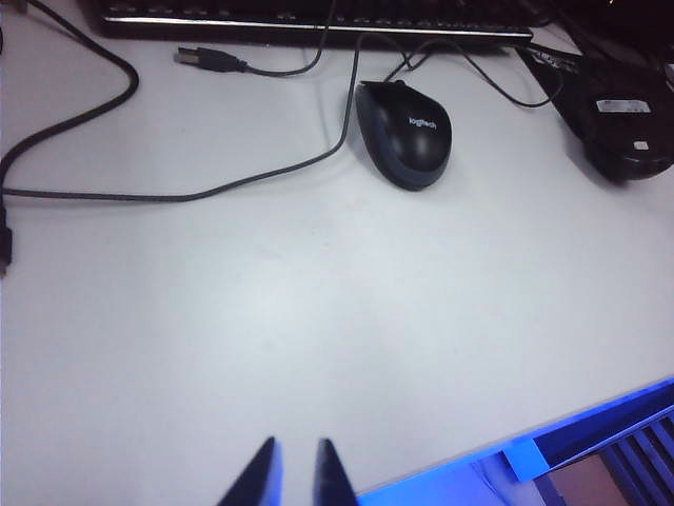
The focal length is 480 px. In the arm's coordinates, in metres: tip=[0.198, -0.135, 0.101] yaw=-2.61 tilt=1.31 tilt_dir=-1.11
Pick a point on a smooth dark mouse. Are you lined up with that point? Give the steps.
Smooth dark mouse: at (405, 127)
Going straight down, the gripper lands: below the image
Error right in the image ≈ 0.062 m
Error up in the image ≈ 0.242 m
Image right, in the arm's axes = (cos(yaw), sin(yaw)) = (cos(-2.61), sin(-2.61)) = (-0.862, -0.507)
Image up, in the arm's axes = (-sin(yaw), cos(yaw)) = (0.507, -0.862)
Move = error right × image right + error up × image up = 0.062 × (-0.862, -0.507) + 0.242 × (0.507, -0.862) = (0.069, -0.240) m
Goal = tip + move = (0.198, -0.135) + (0.069, -0.240) = (0.267, -0.375) m
Length of the move = √(0.069² + (-0.240)²) = 0.250 m
Lined up (within 0.02 m)? 0.250 ≥ 0.02, so no
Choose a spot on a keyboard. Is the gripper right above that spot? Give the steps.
Keyboard: at (270, 21)
Going straight down, the gripper lands: below the image
Error right in the image ≈ -0.041 m
Error up in the image ≈ 0.343 m
Image right, in the arm's axes = (cos(yaw), sin(yaw)) = (cos(-2.61), sin(-2.61)) = (-0.862, -0.507)
Image up, in the arm's axes = (-sin(yaw), cos(yaw)) = (0.507, -0.862)
Move = error right × image right + error up × image up = -0.041 × (-0.862, -0.507) + 0.343 × (0.507, -0.862) = (0.209, -0.275) m
Goal = tip + move = (0.198, -0.135) + (0.209, -0.275) = (0.407, -0.410) m
Length of the move = √(0.209² + (-0.275)²) = 0.345 m
Lined up (within 0.02 m)? 0.345 ≥ 0.02, so no
